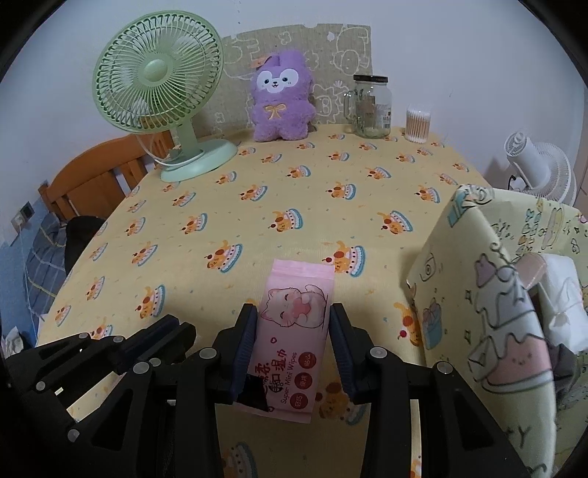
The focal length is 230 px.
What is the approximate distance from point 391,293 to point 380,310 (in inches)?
0.72

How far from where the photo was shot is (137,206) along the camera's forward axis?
330 mm

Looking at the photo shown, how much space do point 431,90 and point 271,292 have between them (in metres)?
0.626

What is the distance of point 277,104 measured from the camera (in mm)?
379

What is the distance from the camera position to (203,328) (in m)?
0.163

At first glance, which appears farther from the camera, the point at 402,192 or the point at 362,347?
the point at 402,192

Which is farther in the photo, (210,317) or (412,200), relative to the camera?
(412,200)

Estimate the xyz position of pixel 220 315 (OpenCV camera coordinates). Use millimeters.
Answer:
(-57, 49, 170)

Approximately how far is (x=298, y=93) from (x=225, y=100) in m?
0.212

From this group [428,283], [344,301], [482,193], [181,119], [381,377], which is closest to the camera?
[381,377]

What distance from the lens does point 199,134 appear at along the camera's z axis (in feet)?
1.723

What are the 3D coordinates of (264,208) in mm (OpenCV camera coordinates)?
(-33, -53, 263)

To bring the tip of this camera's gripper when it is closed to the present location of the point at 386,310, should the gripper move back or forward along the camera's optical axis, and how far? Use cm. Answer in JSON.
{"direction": "forward", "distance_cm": 2.7}

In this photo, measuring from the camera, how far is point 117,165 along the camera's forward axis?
0.543 metres

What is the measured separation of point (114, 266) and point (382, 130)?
0.522 meters

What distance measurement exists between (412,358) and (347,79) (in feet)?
1.839

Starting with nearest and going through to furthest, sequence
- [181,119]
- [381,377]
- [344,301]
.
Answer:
1. [381,377]
2. [344,301]
3. [181,119]

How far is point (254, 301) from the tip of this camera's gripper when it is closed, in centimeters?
5.7

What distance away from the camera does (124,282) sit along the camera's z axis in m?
0.207

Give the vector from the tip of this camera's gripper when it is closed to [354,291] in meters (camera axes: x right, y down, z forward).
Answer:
(0.048, -0.007, 0.043)

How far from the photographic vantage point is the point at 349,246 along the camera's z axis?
0.205 meters

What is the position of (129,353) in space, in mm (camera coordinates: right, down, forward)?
(-89, 55, 92)

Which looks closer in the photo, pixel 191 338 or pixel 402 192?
pixel 191 338

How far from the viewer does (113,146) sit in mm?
492

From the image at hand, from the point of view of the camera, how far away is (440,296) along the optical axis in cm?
10.5

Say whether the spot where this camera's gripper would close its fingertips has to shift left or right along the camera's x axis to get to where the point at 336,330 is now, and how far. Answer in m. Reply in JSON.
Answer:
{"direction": "right", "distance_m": 0.019}

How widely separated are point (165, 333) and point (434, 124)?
0.696 metres
